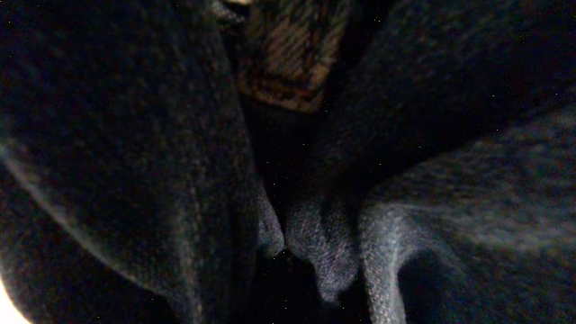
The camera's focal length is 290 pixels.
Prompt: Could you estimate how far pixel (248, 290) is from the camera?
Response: 7.9 cm

